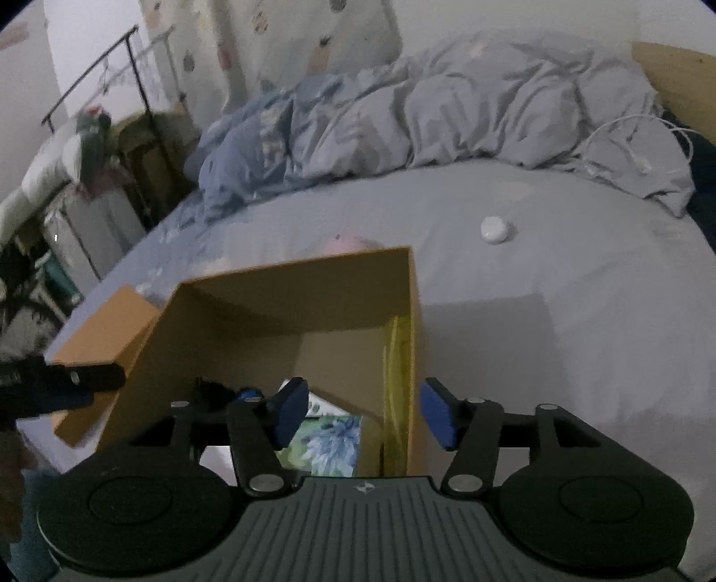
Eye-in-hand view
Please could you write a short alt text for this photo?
A robot gripper faces an open cardboard box on a bed with a rumpled duvet behind it.

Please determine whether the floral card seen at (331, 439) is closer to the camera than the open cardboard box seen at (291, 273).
Yes

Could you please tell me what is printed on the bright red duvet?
The duvet isn't red; it's grey-blue.

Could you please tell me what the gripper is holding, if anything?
Nothing; its jaws are empty.

